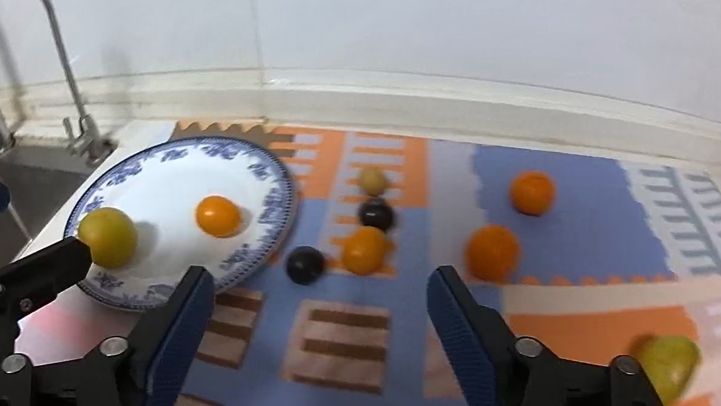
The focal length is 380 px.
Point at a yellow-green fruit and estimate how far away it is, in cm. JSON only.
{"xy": [109, 236], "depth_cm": 24.9}
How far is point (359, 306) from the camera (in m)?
0.239
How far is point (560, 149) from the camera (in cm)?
37.5
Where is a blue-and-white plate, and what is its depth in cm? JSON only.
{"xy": [273, 213], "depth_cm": 30.2}
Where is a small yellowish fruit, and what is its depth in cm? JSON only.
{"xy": [372, 181], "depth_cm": 31.9}
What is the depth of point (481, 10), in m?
0.337
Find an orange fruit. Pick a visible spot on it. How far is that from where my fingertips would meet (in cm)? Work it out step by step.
Where the fingertips would meet: pixel (324, 272), depth: about 12.9 cm
Orange fruit: pixel (219, 215), depth: about 28.3 cm
Ahead = object depth - fingertip depth = 28.3 - 12.9 = 15.4 cm
Right of the fingertips: about -7.9 cm
Down from the fingertips: about -0.1 cm
Total distance = sqrt(ahead^2 + right^2 + down^2) = sqrt(15.4^2 + (-7.9)^2 + (-0.1)^2) = 17.3 cm
